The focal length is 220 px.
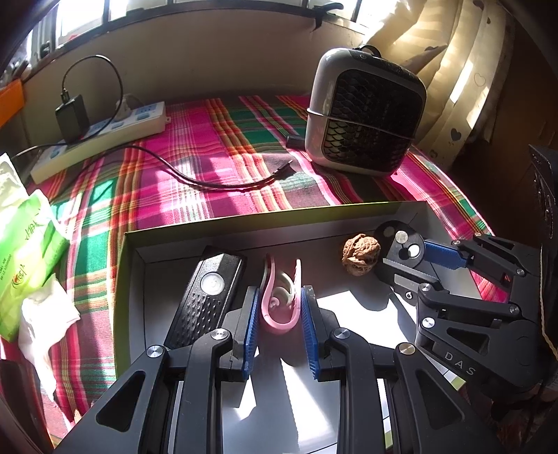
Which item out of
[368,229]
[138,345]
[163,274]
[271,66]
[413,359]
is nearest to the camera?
[413,359]

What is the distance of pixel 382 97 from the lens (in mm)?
147

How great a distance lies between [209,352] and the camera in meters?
0.066

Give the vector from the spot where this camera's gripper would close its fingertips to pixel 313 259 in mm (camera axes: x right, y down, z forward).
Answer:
(25, -19, 20)

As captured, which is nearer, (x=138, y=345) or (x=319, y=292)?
(x=138, y=345)

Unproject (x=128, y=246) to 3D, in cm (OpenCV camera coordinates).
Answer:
(-8.9, 0.5, 10.6)

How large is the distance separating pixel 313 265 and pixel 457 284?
0.131 meters

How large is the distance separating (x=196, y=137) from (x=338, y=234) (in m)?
0.207

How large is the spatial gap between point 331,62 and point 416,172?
21.7 cm

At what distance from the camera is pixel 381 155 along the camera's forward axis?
0.193 metres

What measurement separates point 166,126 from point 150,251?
229 mm

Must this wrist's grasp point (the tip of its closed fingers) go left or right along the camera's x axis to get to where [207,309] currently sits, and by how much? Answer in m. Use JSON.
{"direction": "left", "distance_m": 0.036}

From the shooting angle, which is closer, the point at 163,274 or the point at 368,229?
the point at 163,274

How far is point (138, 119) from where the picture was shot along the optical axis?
0.212 meters

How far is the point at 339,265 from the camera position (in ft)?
0.494

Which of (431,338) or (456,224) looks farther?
(456,224)

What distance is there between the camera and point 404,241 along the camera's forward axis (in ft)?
0.473

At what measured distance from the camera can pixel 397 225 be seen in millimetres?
152

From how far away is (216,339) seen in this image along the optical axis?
0.074 metres

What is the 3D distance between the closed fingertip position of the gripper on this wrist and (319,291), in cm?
2.8

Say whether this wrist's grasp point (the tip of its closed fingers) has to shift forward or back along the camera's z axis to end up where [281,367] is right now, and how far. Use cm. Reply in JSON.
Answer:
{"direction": "back", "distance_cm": 2.4}

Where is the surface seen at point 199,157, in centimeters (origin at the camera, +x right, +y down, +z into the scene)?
(-8.4, -8.5, 20.7)

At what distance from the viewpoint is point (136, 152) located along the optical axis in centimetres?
20.6

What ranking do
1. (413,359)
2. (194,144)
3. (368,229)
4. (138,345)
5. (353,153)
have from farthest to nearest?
(194,144)
(353,153)
(368,229)
(138,345)
(413,359)

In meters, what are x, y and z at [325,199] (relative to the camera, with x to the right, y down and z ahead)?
(0.043, -0.035, 0.192)

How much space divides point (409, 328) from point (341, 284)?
0.065 meters

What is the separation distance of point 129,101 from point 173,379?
14.51 inches
